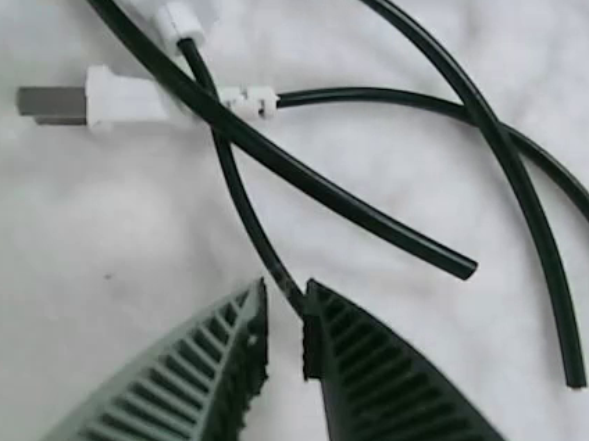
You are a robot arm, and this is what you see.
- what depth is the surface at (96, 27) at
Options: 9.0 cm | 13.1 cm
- 13.1 cm
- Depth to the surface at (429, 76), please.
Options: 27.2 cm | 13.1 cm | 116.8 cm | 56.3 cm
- 13.1 cm
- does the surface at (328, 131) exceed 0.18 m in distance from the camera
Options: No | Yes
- No
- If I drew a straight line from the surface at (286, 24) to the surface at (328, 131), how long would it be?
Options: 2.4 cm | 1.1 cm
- 2.4 cm
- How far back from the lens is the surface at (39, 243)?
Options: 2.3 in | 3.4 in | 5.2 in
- 5.2 in
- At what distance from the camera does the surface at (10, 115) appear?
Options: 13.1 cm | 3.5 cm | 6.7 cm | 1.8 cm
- 13.1 cm
